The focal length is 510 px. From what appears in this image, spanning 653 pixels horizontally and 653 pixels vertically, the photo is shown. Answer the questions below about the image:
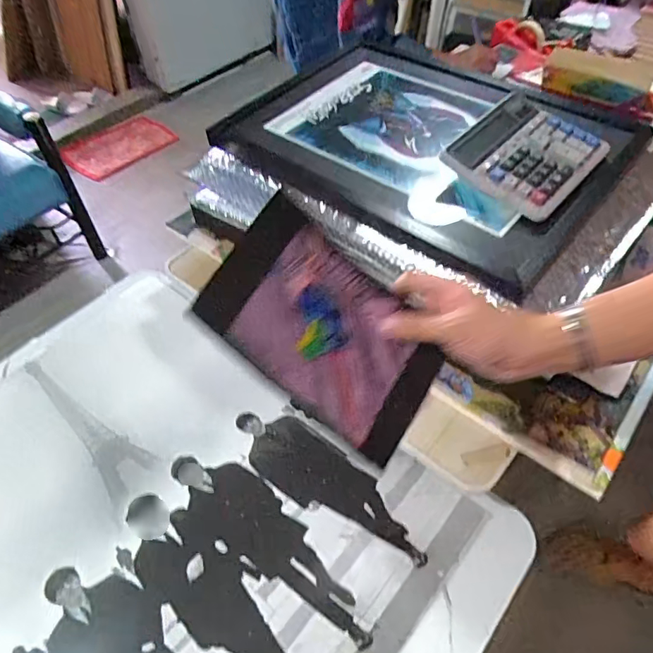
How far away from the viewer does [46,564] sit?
645 millimetres

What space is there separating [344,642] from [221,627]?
137 mm

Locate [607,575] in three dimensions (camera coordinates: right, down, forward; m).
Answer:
(0.617, 0.548, 1.126)

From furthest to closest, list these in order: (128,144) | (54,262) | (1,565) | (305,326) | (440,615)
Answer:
(128,144) > (54,262) > (1,565) > (440,615) > (305,326)

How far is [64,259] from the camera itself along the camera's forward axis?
2.02 meters

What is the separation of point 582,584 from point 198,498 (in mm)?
933

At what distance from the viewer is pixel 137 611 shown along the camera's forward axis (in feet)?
1.91

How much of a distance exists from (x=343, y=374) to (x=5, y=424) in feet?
2.07

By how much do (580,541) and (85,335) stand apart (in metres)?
1.15

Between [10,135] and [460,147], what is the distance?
1624 millimetres

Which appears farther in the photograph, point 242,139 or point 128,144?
point 128,144

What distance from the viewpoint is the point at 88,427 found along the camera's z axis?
753 millimetres

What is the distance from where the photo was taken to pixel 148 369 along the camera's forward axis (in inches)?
32.28

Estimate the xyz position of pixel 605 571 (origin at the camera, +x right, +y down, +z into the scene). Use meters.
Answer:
(0.615, 0.540, 1.130)

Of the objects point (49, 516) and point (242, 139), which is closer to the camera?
point (49, 516)

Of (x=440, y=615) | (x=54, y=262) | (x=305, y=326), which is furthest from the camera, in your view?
(x=54, y=262)

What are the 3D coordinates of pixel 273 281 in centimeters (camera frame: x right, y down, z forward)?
(-4.1, -3.5, 39.2)

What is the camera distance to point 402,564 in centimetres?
60.5

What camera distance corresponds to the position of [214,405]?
76.9cm

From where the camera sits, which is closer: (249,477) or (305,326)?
(305,326)

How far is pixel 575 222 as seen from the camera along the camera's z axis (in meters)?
0.65

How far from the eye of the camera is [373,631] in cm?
56.2

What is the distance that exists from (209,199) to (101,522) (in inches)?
19.61
